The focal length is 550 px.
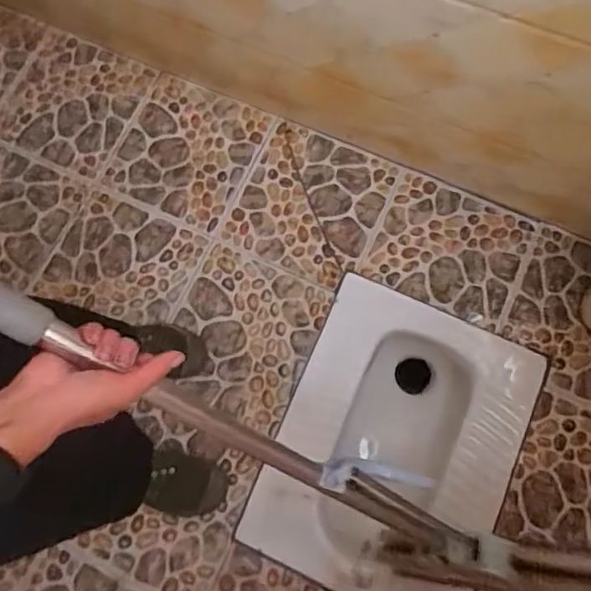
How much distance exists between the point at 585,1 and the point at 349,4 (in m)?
0.306

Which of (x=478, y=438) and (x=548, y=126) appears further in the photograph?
(x=478, y=438)

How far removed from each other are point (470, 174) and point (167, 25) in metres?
0.670

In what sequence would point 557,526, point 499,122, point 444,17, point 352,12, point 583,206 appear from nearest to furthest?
1. point 444,17
2. point 352,12
3. point 499,122
4. point 583,206
5. point 557,526

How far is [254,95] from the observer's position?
1155mm

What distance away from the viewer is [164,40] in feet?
3.713

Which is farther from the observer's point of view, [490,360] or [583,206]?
[490,360]

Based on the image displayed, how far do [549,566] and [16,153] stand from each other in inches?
51.40

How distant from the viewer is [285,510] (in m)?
1.123

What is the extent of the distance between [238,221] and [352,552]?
678 mm

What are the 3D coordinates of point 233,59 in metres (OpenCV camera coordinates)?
(-0.120, -0.466, 1.035)

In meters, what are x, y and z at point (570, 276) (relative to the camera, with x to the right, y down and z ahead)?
(0.556, -0.040, 1.051)

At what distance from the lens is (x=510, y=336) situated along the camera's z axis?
3.541ft

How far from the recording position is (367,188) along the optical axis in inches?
45.09

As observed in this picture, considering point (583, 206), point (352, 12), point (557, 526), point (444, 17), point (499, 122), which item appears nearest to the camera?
point (444, 17)

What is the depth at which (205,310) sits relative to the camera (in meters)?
1.180

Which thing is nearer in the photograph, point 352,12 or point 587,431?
point 352,12

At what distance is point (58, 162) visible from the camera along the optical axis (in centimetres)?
128.2

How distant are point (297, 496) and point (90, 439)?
1.278ft

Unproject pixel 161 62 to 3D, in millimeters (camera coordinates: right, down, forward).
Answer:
(-304, -543, 1237)

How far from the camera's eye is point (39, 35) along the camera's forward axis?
1338mm

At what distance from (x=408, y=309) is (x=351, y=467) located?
497 millimetres

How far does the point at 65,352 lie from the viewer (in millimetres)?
515
